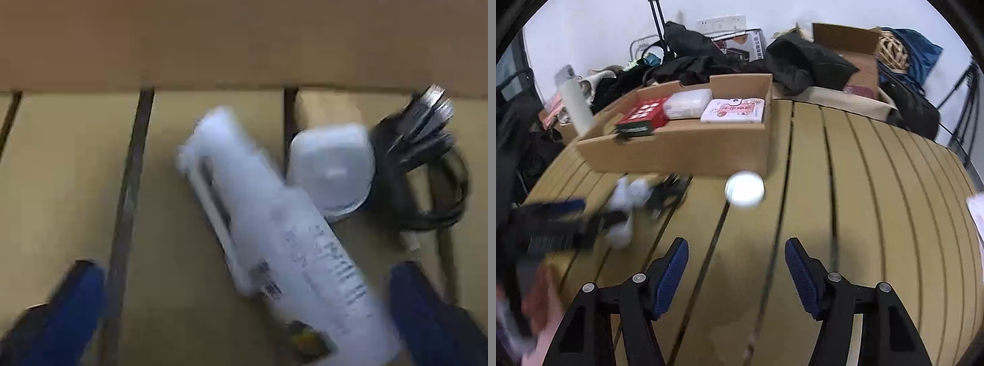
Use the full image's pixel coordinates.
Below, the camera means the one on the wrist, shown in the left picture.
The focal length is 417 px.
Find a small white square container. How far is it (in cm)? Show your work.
Pixel: (332, 169)
Edges: (326, 125), (335, 220)
Size in pixels = √((335 − 326)² + (220 − 125)²) = 95 px
True size ≈ 3.1 cm
Distance from the camera = focal length × true size ÷ size in pixels = 417 × 3.1 ÷ 95 = 13.6 cm
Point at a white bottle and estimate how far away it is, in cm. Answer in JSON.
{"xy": [288, 251], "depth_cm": 11.1}
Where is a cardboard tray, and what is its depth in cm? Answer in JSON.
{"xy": [248, 28], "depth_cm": 13.5}
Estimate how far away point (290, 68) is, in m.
0.15
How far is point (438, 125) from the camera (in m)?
0.14
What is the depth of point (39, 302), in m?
0.12
